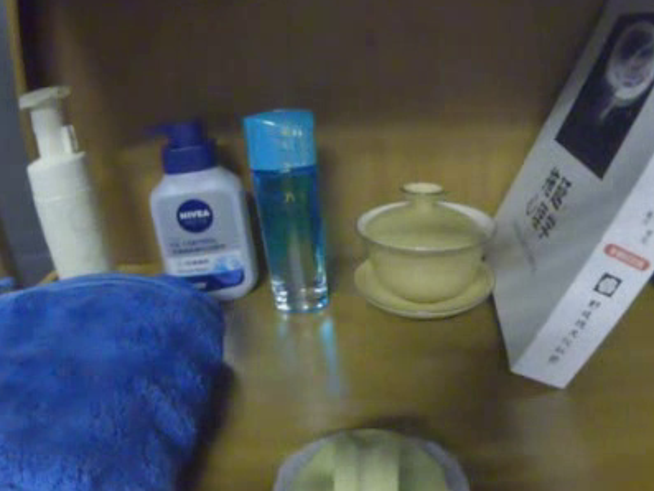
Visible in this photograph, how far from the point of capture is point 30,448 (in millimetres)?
154

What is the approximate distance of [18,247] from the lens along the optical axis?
1.167ft

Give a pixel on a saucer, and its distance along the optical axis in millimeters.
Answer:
[425,303], 307 millimeters

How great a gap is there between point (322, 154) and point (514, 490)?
28.5cm

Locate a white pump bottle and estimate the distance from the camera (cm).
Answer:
(63,188), 32.5 cm

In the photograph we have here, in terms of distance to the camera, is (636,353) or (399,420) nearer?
(399,420)

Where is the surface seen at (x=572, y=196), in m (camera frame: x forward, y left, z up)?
(0.259, -0.126, 0.032)

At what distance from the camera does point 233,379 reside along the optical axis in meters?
0.279

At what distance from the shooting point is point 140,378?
20.4 centimetres

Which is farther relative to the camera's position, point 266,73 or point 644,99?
point 266,73

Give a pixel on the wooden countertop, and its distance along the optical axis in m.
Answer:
(630, 465), 0.185 m

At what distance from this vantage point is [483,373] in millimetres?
262

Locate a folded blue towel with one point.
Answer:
(37, 409)

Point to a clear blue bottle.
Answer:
(287,205)

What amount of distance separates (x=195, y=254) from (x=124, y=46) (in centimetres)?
19.1

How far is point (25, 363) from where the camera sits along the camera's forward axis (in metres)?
0.208

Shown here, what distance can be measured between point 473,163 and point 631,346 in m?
0.184

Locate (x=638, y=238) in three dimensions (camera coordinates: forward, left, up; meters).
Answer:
(0.203, -0.132, 0.007)

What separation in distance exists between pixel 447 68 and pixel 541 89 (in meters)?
0.068

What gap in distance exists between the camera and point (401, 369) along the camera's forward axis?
272 mm

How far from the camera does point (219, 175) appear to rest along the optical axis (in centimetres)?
33.4

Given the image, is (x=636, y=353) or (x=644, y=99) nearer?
(x=644, y=99)
